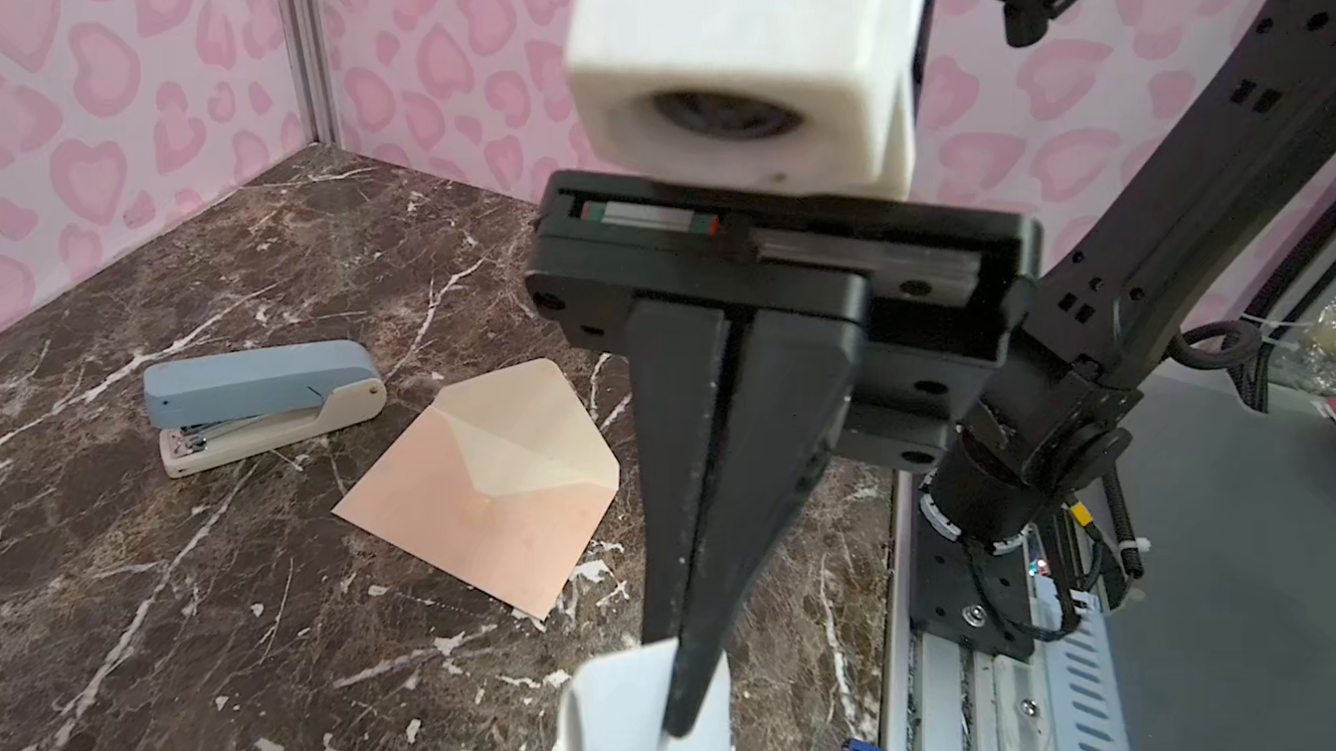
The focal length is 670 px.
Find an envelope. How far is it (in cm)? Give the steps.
Location: (485, 494)
Edges: (414, 421), (598, 524)
Size in pixels = sqrt((598 - 414)^2 + (524 - 421)^2) = 211 px
Physical size: about 16.0 cm
Depth = focal length * physical size / size in pixels = 670 * 16.0 / 211 = 50.8 cm
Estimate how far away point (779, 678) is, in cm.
39.0
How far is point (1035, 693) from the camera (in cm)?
39.1
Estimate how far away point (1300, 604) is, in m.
0.446
